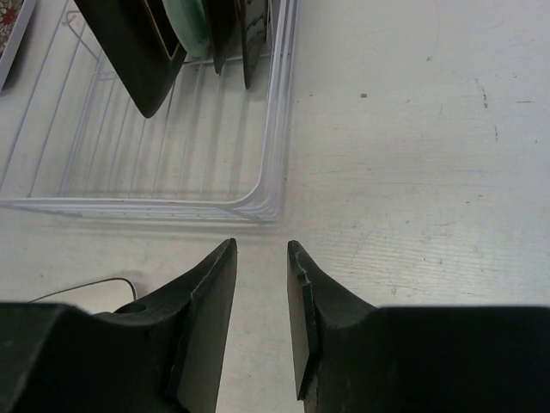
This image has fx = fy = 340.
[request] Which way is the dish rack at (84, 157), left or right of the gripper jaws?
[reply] left
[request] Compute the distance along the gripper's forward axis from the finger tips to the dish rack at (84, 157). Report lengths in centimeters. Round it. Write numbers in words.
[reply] twenty-four centimetres
